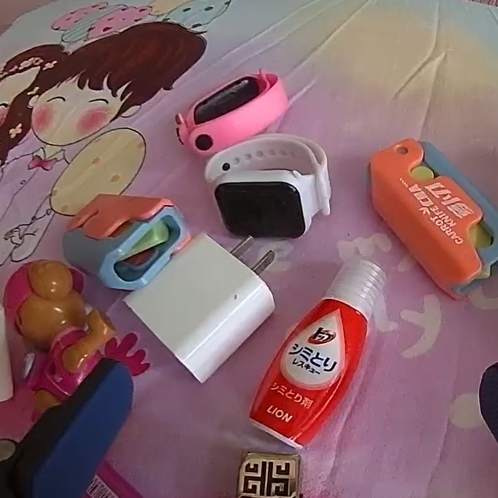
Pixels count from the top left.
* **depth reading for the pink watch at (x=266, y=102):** 195mm
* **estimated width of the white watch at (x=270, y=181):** 49mm
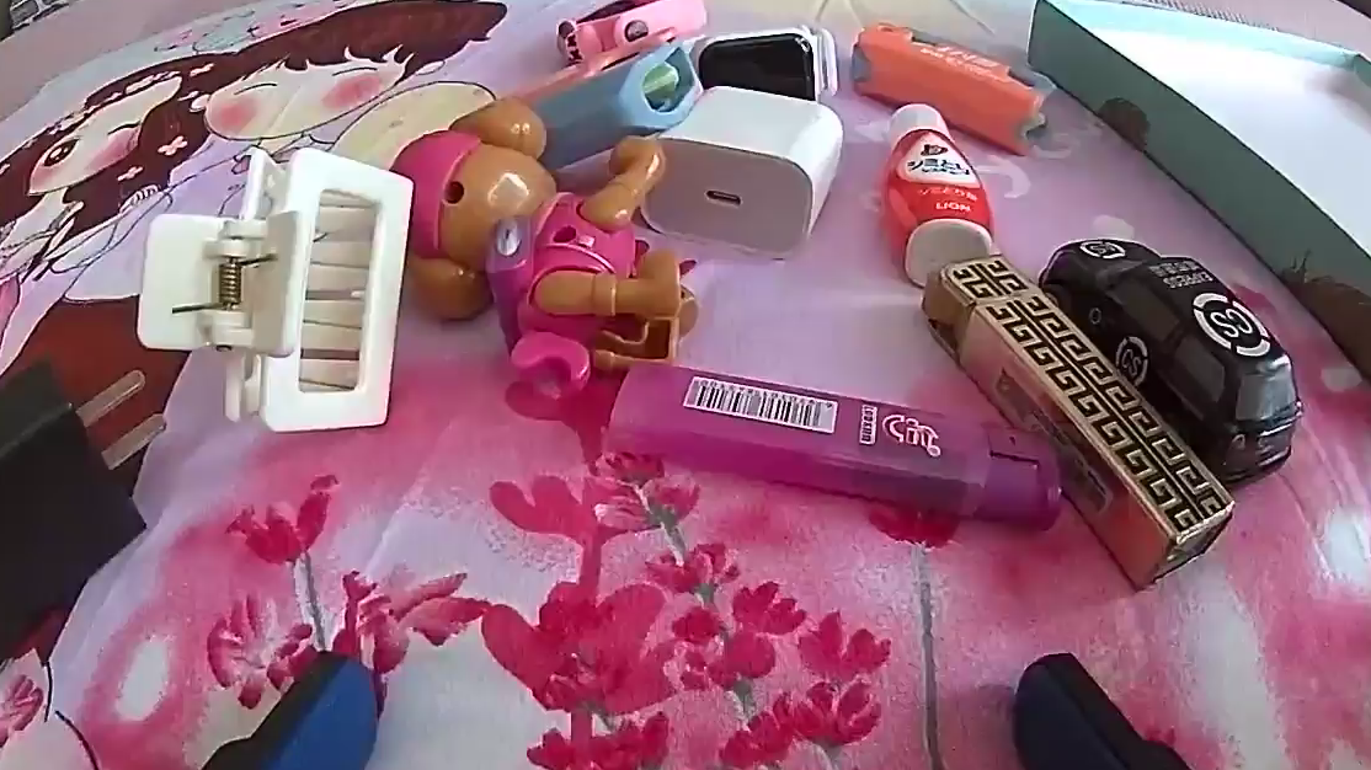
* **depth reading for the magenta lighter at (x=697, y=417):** 130mm
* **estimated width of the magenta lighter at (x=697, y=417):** 17mm
